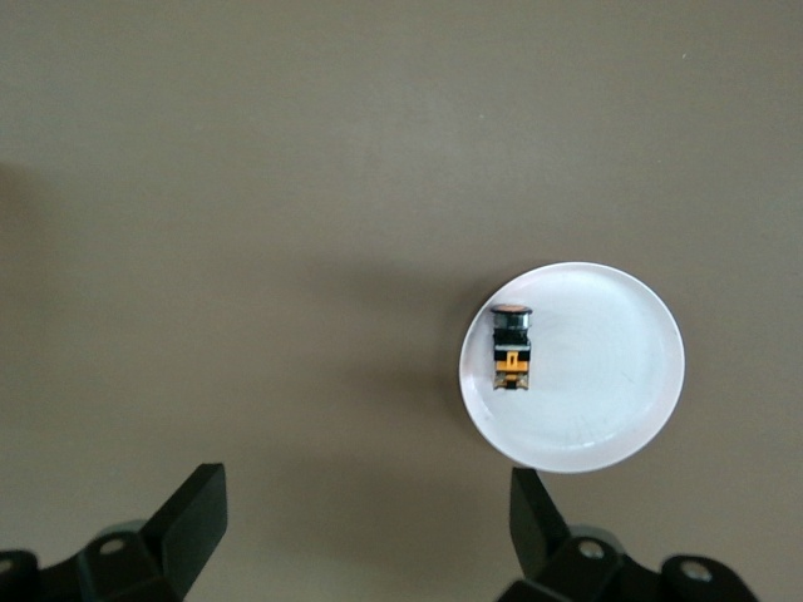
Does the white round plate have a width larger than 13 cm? Yep.
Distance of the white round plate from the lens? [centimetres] Estimated at 41.8 cm.
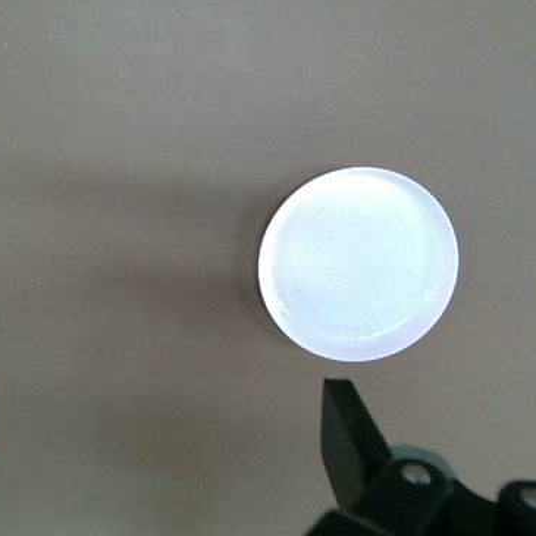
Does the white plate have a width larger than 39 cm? Nope.
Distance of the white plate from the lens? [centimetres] Estimated at 53.6 cm.
